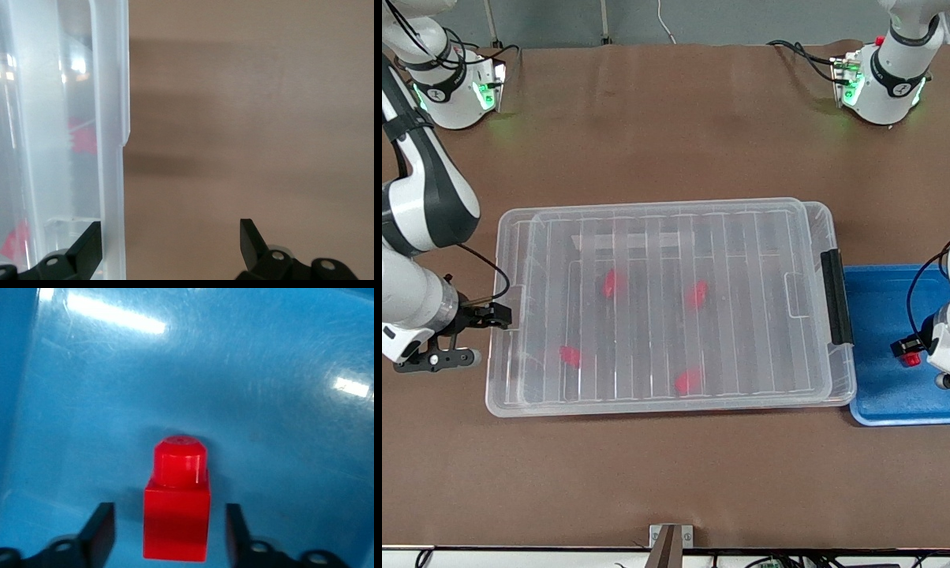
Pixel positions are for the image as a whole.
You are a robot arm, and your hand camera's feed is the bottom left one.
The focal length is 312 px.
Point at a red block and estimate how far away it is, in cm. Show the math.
Location: (176, 503)
Endpoints: (143, 496), (211, 500)
Size in the image = √((211 − 143)² + (500 − 496)²) = 68 px
Actual size ≈ 3.1 cm
Depth = focal length × actual size / size in the image = 312 × 3.1 / 68 = 14.2 cm
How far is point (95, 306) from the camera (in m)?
0.155
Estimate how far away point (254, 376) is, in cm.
16.0
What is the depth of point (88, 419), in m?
0.167
